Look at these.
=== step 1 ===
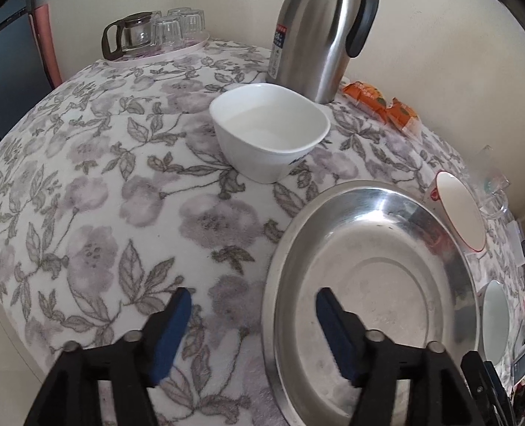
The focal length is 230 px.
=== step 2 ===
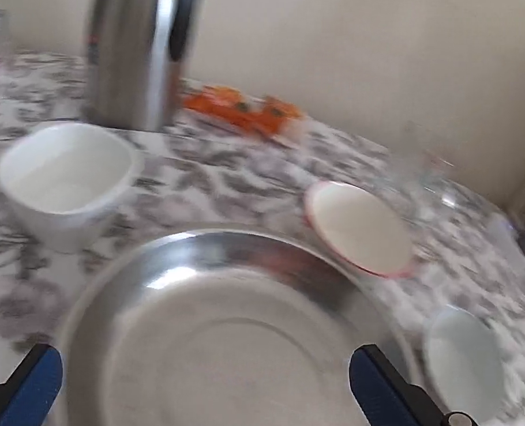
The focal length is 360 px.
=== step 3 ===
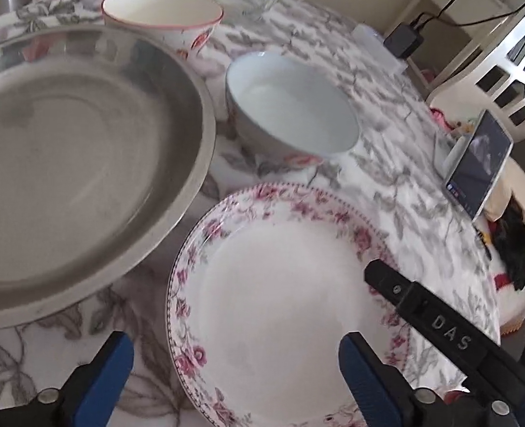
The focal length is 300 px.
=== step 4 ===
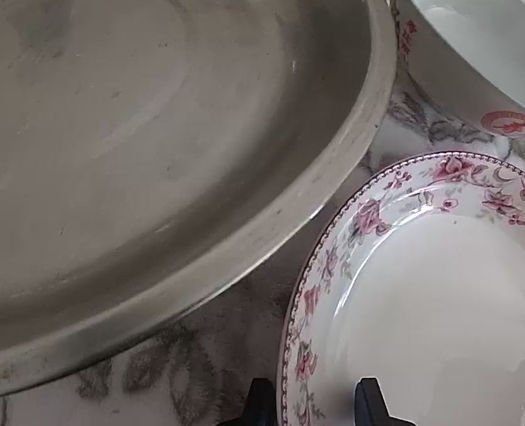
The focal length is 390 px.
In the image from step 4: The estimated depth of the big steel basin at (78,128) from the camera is 0.11 metres.
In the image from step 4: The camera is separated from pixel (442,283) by 0.14 metres.
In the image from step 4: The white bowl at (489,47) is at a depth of 0.18 metres.
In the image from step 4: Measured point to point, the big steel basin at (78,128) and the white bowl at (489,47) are 0.20 metres apart.
